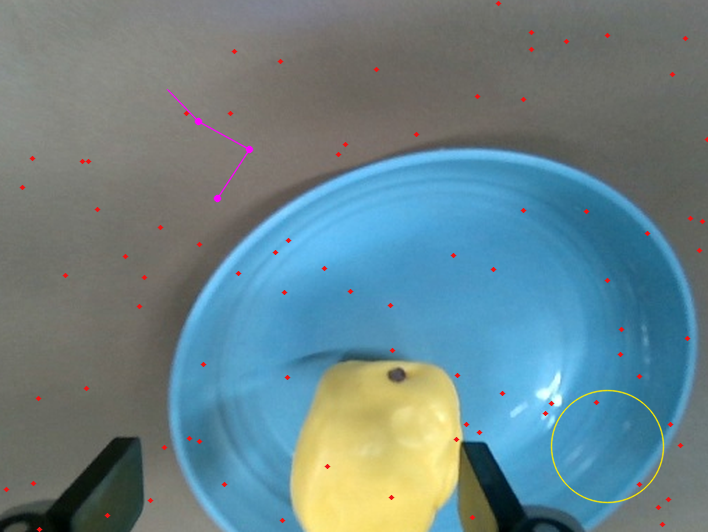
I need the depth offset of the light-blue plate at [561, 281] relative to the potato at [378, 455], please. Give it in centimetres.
3.5
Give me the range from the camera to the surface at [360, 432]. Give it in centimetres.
17.7
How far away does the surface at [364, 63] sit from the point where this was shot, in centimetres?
17.5
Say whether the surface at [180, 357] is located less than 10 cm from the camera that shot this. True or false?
false
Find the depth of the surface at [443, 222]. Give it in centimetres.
19.6
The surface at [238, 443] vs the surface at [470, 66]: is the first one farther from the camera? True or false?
true
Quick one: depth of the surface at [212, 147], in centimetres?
17.9
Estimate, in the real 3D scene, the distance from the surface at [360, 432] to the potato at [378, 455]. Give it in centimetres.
1.0
